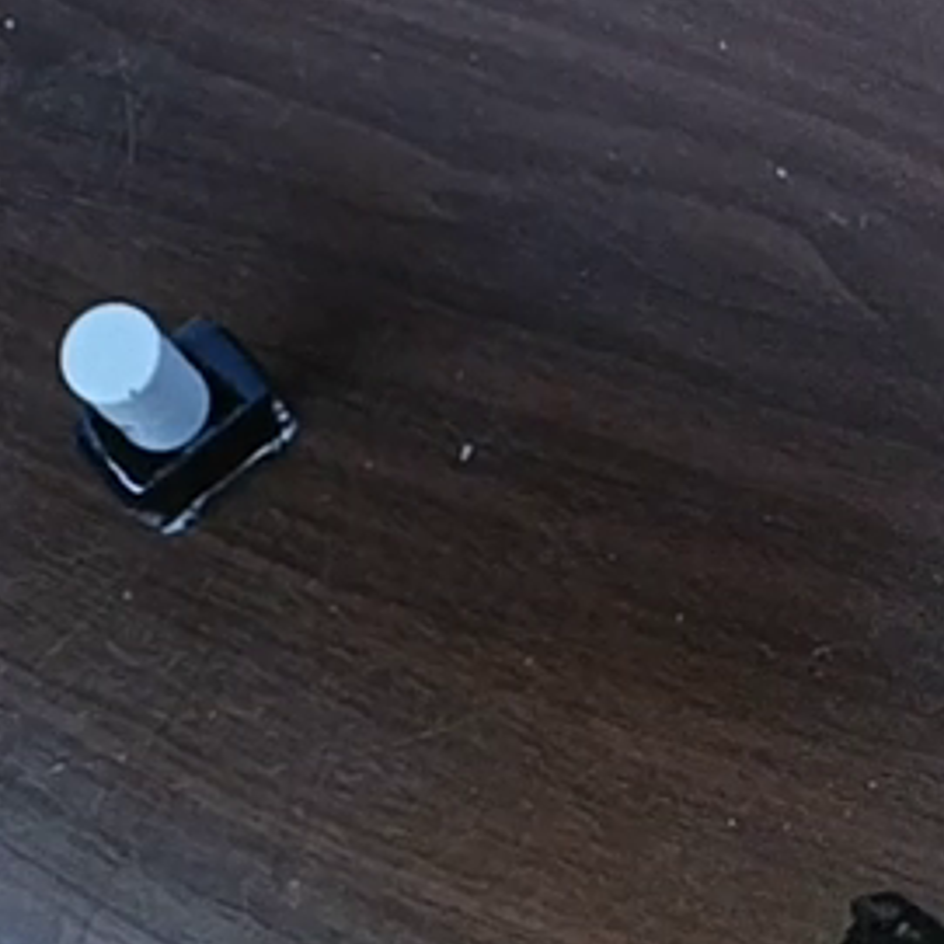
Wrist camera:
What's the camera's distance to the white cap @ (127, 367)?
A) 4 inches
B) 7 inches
B
